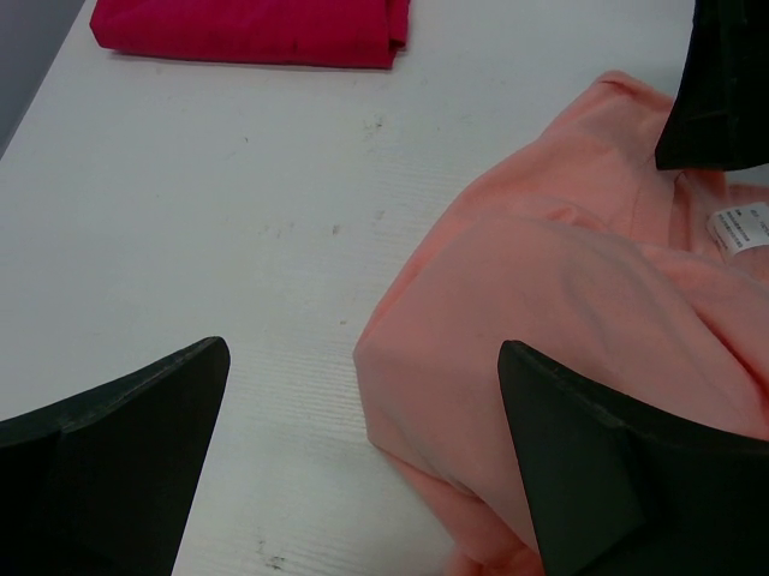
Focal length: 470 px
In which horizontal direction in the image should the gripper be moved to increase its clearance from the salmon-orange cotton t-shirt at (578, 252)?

left

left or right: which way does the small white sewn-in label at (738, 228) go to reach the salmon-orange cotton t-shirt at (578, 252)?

left

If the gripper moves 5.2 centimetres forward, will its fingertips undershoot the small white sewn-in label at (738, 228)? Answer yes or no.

yes

